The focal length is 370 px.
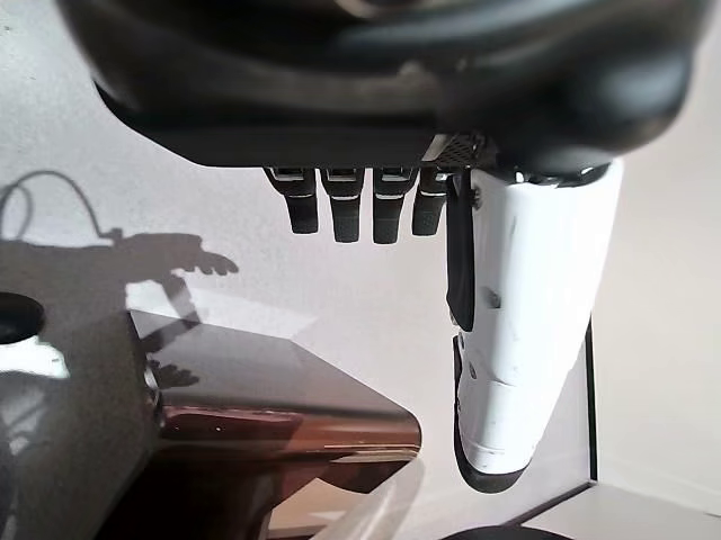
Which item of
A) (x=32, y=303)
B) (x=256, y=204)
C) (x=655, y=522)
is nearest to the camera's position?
(x=32, y=303)

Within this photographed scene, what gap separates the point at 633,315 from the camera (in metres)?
1.44

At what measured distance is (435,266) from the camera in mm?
1019

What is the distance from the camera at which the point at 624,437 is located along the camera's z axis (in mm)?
1424

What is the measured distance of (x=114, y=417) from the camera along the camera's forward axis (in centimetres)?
53.5

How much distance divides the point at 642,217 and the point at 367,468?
1552mm

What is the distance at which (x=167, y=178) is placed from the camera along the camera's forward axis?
0.60 metres

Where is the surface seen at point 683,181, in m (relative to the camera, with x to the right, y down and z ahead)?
(1.149, -0.311, 1.317)

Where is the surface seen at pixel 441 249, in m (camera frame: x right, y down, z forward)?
(0.206, -0.049, 1.038)

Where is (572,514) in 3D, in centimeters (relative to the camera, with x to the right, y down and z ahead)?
(68.6, 83.7, 121.9)

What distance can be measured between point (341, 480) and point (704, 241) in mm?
1530

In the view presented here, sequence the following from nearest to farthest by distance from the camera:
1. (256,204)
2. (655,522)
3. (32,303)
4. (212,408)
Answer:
(212,408)
(32,303)
(256,204)
(655,522)

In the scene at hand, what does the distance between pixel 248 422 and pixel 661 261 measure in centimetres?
162.4

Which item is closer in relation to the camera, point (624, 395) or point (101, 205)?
point (101, 205)

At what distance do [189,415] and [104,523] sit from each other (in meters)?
0.13

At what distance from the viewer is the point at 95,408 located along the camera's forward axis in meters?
0.52

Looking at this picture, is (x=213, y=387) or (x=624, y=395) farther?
(x=624, y=395)

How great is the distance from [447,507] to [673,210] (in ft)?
4.29

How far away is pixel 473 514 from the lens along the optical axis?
1032 millimetres

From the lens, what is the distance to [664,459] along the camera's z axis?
1.33 meters

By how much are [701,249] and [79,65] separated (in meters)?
1.78

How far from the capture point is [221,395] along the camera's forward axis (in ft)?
0.97

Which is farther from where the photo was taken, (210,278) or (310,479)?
(210,278)
